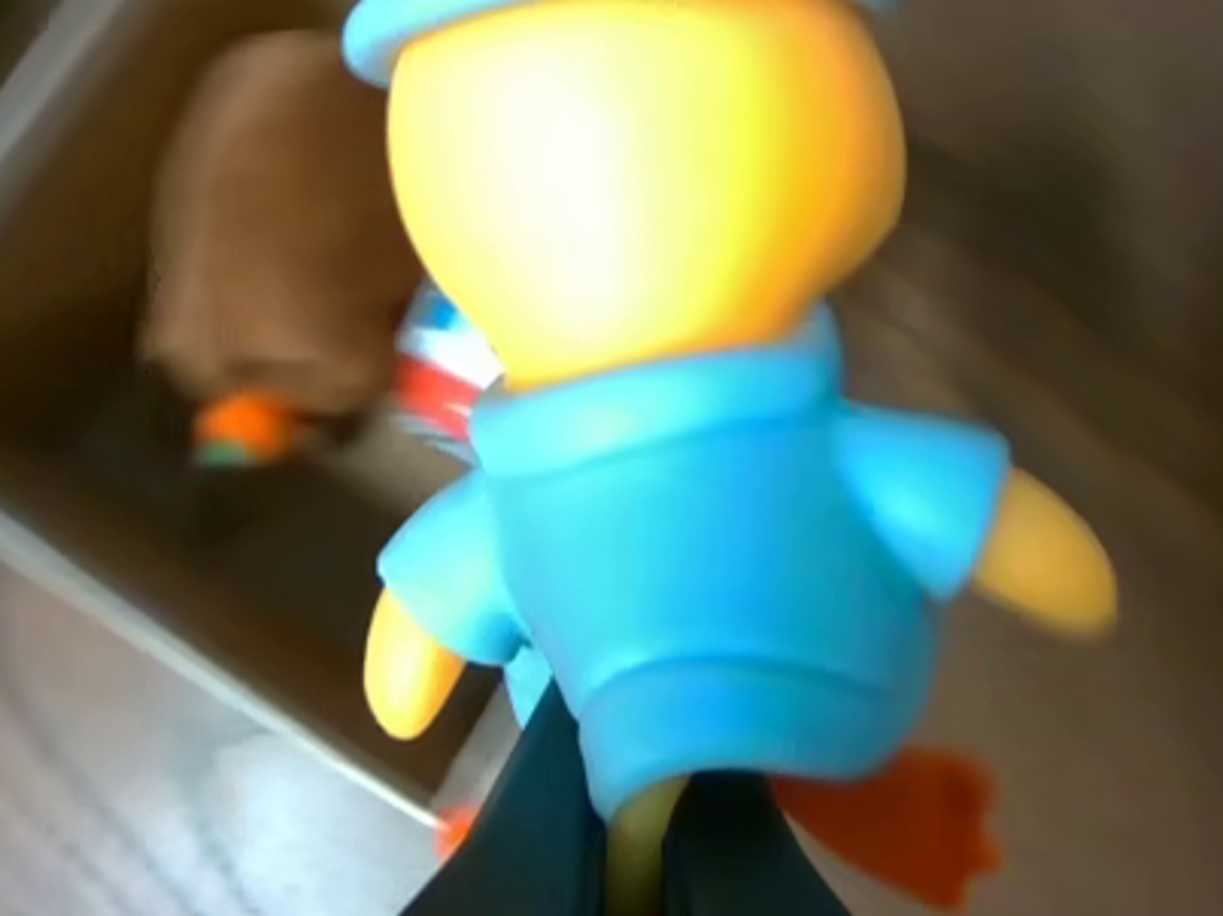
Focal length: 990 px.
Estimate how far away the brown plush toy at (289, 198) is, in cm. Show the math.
Physical span ≈ 11.6 cm
Opposite edges: (265, 458), (306, 33)
Span in pixels = √((306 − 265)² + (458 − 33)²) = 427 px
Distance = focal length × physical span ÷ span in pixels = 990 × 11.6 ÷ 427 = 26.9 cm
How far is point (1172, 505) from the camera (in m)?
0.31
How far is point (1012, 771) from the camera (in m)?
0.29
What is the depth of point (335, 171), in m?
0.26
